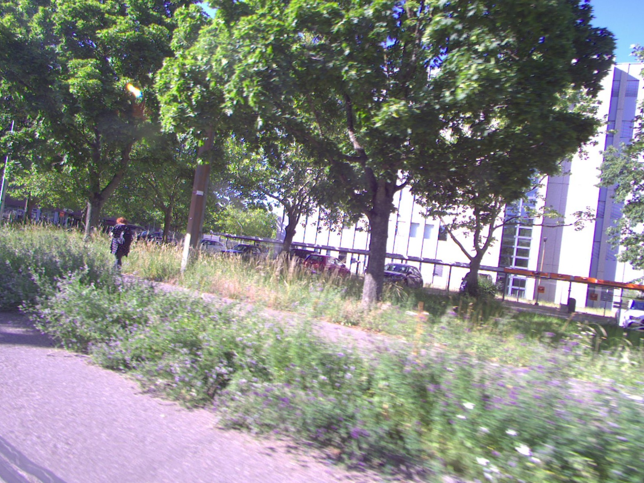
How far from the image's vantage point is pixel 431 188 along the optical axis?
40.3 ft

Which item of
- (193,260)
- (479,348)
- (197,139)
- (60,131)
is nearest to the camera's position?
(479,348)

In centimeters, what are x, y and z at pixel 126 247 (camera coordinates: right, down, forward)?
(-534, 15, 1082)

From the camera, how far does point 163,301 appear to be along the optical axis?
5.58m

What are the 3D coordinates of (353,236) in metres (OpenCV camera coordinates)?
(4.26, -0.70, 53.49)

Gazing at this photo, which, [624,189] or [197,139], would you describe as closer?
[197,139]

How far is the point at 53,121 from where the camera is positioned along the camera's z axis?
13002 millimetres

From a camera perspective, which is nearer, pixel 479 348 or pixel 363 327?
pixel 479 348

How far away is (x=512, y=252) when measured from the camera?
1938 inches

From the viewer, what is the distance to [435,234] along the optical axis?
5006cm

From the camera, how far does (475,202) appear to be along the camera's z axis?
35.7ft

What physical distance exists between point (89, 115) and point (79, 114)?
0.86 ft

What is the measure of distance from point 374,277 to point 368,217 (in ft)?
4.50

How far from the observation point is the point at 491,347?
7.13 metres

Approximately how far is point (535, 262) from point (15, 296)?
46981 mm

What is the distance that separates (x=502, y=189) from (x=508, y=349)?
8.97ft

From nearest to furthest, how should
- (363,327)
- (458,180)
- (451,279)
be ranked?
(363,327) → (458,180) → (451,279)

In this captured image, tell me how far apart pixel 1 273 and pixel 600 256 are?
52.3m

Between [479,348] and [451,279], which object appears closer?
[479,348]

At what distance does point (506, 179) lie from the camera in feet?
23.3

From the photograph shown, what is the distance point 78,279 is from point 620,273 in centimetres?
5241

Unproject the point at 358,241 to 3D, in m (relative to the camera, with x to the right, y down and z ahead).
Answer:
(4.83, 0.03, 53.31)

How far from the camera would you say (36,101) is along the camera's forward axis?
446 inches
